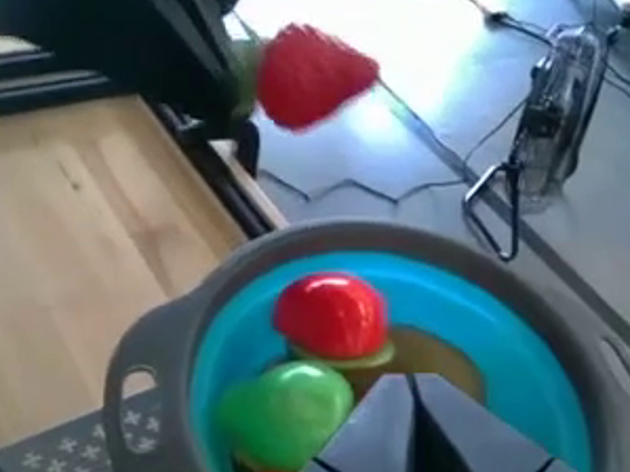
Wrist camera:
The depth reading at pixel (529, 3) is 337 centimeters.
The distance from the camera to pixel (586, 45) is 184 centimeters.
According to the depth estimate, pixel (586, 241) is 217 centimeters from the camera.
